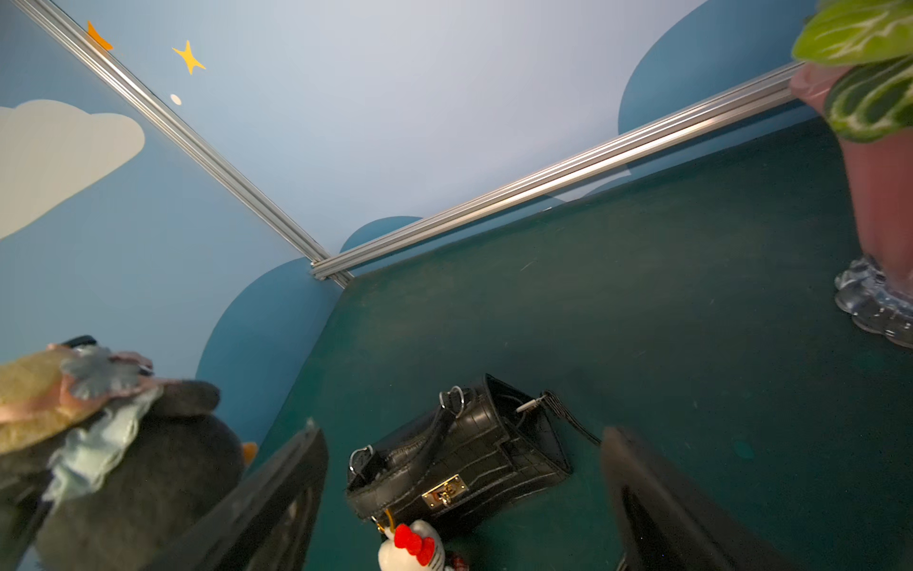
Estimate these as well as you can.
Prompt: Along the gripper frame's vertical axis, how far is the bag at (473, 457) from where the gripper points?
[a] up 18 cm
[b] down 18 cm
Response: [b]

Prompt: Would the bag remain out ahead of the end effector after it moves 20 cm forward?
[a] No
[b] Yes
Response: [a]

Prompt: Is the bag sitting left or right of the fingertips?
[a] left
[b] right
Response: [b]

